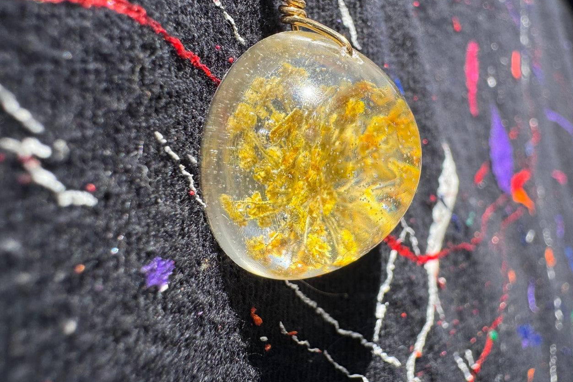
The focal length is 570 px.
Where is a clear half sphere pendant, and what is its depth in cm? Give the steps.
Location: (306, 158)
Endpoints: (286, 277), (326, 37)
Size in the image = √((326 - 286)² + (277 - 37)²) = 243 px
Physical size ≈ 2.7 cm
Distance from the camera = focal length · physical size / size in the image = 570 · 2.7 / 243 = 6.3 cm
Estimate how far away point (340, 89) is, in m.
0.064
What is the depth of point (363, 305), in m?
0.079
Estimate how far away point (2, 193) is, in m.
0.050
